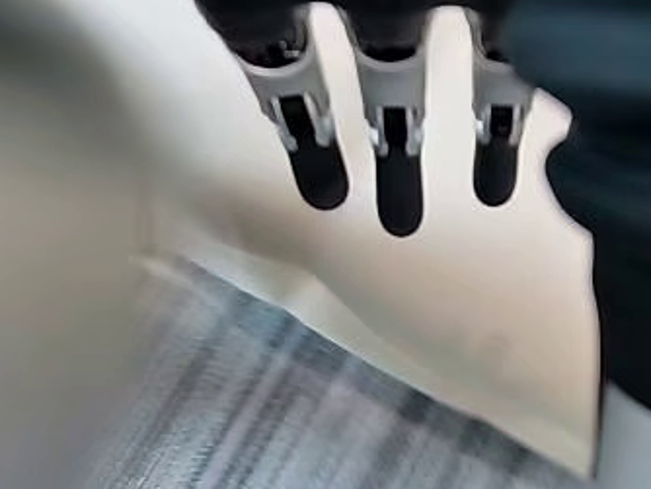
What's the range from the camera to the spot at (195, 98)? [millimeters]
Answer: Estimated at 283 millimetres.
The spot at (554, 480) — depth? [millimeters]
Answer: Estimated at 593 millimetres.
How far is it from the spot at (344, 452) over to the spot at (230, 449)? [millimeters]
Answer: Estimated: 109 millimetres.
Please tell me the depth of the spot at (344, 452) as seen from the camera. [millimeters]
Answer: Close to 589 millimetres.
Is it more than 200 millimetres from the camera to the spot at (188, 423)? Return a boolean.
Answer: true
between the spot at (279, 431) and the spot at (324, 96) which is further from camera
Answer: the spot at (279, 431)
the camera and the spot at (230, 449) less than 1000 millimetres apart? Return a boolean.
Answer: true
Give an estimate of the distance between the spot at (324, 96) and the spot at (279, 431). [millimeters]
Answer: The distance is about 490 millimetres.
